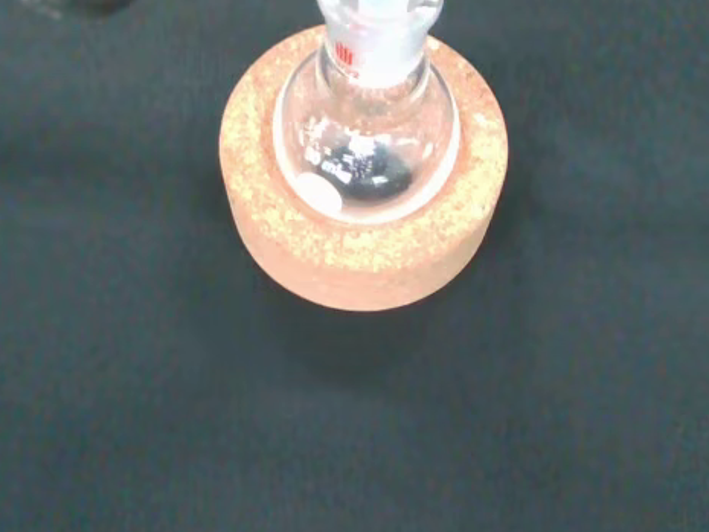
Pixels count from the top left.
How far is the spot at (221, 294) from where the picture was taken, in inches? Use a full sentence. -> The spot at (221, 294) appears at a camera distance of 10.5 inches.
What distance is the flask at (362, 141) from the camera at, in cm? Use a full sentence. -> The distance from the camera to the flask at (362, 141) is 23.4 centimeters.
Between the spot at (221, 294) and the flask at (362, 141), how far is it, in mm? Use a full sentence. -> A straight line from the flask at (362, 141) to the spot at (221, 294) would be 65 millimeters long.
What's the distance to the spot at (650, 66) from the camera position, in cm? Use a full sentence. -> In camera coordinates, the spot at (650, 66) has a depth of 29.8 centimeters.
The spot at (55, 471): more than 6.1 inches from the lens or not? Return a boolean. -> True
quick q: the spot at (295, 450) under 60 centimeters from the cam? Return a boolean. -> True
